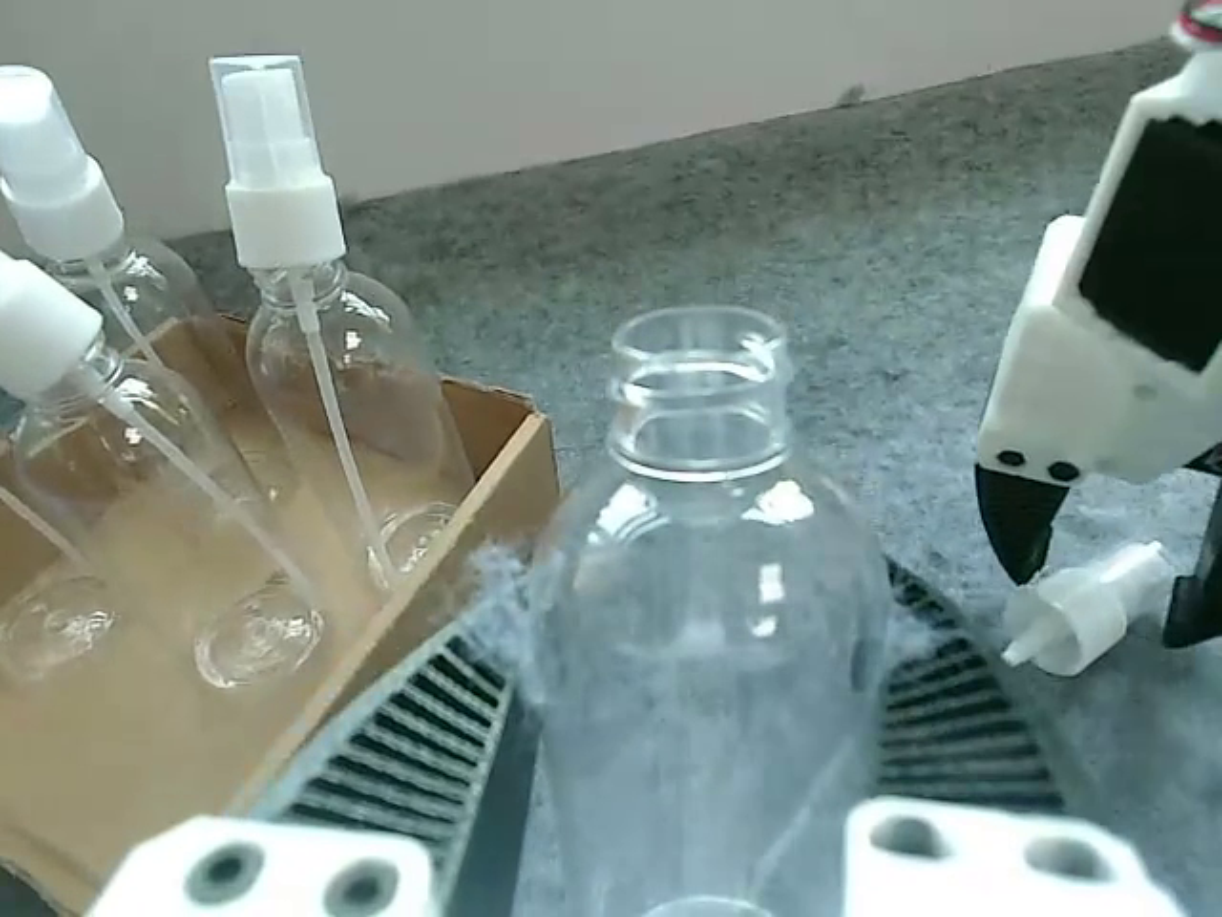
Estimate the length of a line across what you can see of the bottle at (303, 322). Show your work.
Physical span ≈ 3.5 cm
Edges: (246, 348), (384, 287)
Apparent span = √((384 − 246)² + (348 − 287)²) = 151 px
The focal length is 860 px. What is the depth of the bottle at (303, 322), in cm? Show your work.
Depth = focal length × physical span / apparent span = 860 × 3.5 / 151 = 19.9 cm
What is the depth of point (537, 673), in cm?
11.5
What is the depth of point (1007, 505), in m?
0.206
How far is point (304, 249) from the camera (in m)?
0.185
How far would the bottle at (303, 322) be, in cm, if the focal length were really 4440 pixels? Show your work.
Depth = focal length × physical span / apparent span = 4440 × 3.5 / 151 = 102.9 cm
